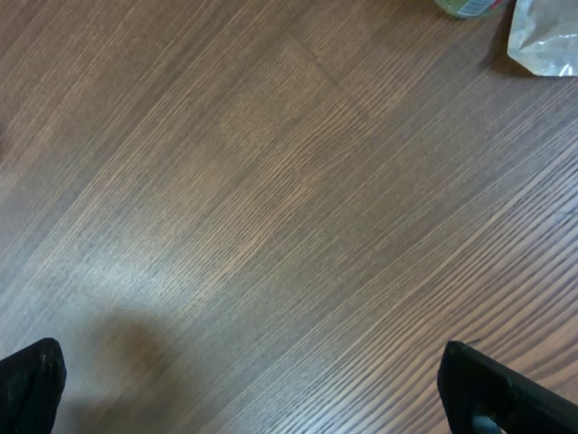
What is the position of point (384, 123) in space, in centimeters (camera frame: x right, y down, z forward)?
(7.7, -7.6, 32.6)

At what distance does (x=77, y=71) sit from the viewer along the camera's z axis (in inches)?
12.82

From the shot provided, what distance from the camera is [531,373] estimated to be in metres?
0.35

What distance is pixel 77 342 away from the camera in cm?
35.9

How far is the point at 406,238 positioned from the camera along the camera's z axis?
33.8 cm

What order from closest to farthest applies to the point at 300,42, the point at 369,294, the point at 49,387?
the point at 49,387 → the point at 300,42 → the point at 369,294

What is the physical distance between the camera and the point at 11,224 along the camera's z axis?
1.133 ft

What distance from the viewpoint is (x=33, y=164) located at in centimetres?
33.7

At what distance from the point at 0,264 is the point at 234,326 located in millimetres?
235

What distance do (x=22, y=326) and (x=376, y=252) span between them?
34.5 centimetres

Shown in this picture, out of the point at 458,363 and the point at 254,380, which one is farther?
the point at 254,380

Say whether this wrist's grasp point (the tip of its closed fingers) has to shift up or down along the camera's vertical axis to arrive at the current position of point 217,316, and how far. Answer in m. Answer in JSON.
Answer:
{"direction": "down", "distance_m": 0.056}

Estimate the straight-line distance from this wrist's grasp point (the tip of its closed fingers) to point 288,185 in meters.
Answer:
0.25

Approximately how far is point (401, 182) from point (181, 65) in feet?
0.69

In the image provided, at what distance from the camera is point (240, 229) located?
0.34 metres

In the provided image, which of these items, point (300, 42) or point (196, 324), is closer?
point (300, 42)

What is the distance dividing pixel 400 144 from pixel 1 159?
14.08 inches

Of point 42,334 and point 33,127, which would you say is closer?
point 33,127

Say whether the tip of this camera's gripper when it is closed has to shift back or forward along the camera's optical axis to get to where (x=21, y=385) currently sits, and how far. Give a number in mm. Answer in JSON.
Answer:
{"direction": "back", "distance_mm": 21}

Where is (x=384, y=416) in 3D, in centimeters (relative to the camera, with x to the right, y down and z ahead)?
(8.5, 17.9, 36.0)

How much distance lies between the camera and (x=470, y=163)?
0.33 m

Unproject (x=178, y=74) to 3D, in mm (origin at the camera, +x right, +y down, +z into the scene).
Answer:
(-94, -122, 324)

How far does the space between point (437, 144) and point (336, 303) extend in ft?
0.51

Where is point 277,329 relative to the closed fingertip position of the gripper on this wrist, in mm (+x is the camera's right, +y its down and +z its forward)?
(-2, 66, 257)

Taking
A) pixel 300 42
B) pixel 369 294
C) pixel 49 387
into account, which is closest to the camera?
pixel 49 387

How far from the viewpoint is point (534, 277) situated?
340mm

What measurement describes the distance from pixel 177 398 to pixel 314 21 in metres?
0.36
